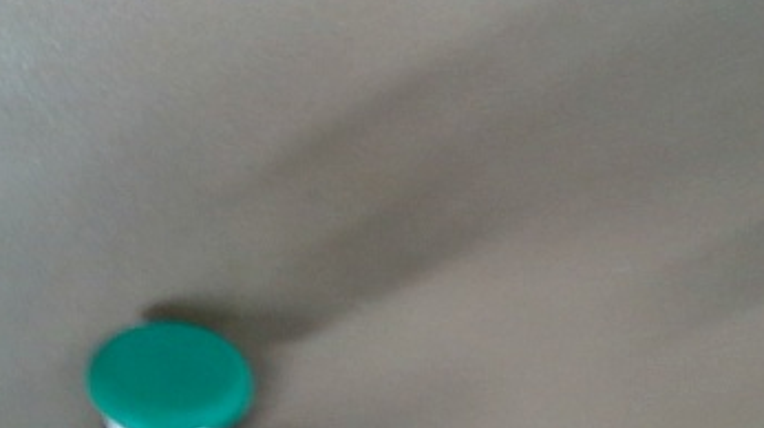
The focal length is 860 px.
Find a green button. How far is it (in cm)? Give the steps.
Location: (166, 378)
Edge pixels: (87, 380), (252, 380)
Size in pixels = 252 - 87 = 165 px
Real size ≈ 3.8 cm
Depth = focal length * real size / size in pixels = 860 * 3.8 / 165 = 19.8 cm
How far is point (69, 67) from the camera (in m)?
0.190
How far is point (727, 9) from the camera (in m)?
0.179
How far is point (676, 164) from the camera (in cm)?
19.4
